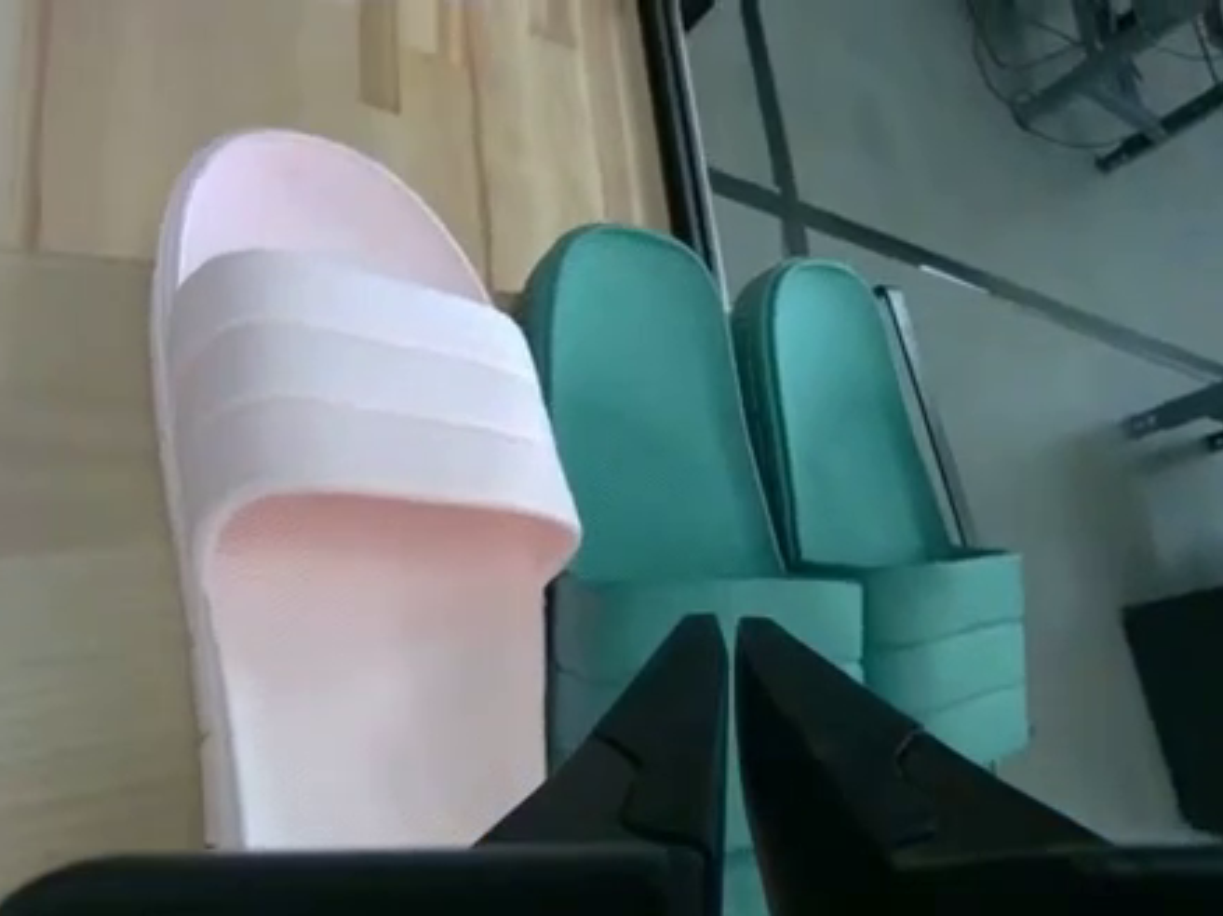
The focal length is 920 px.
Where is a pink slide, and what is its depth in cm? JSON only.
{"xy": [367, 490], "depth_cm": 20.8}
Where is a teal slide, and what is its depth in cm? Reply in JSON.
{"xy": [850, 490], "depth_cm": 34.4}
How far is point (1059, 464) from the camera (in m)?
2.567
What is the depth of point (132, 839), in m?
0.207
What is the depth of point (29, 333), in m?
0.225
